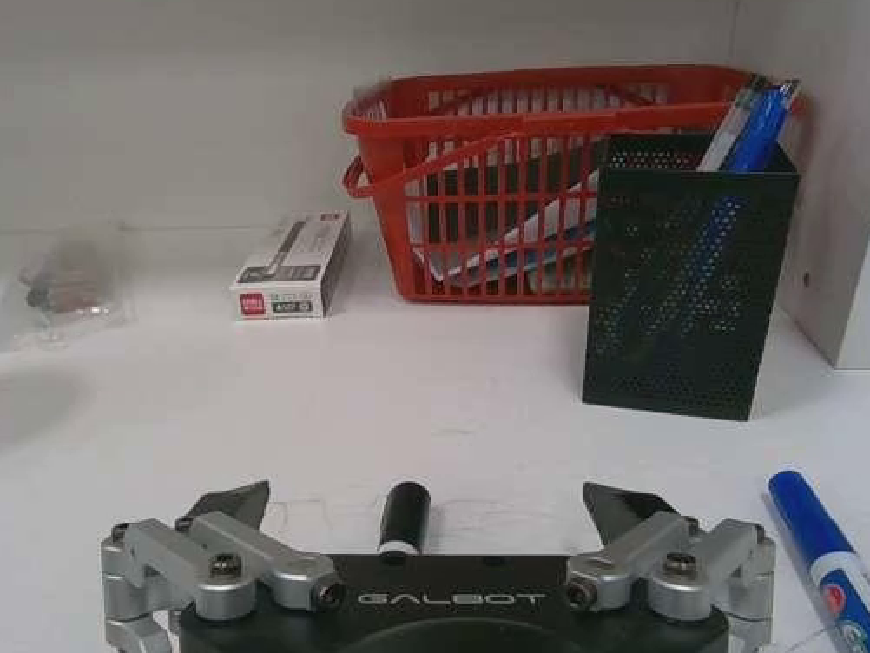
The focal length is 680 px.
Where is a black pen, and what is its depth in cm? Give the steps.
Position in the image: (407, 518)
Opposite edges: (383, 515), (428, 523)
Size in pixels = √((428 - 383)² + (523 - 515)²) = 46 px
Actual size ≈ 1.6 cm
Distance = focal length × actual size / size in pixels = 680 × 1.6 / 46 = 23.7 cm
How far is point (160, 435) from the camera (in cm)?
31.8
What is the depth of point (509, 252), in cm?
39.8
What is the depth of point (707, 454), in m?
0.28
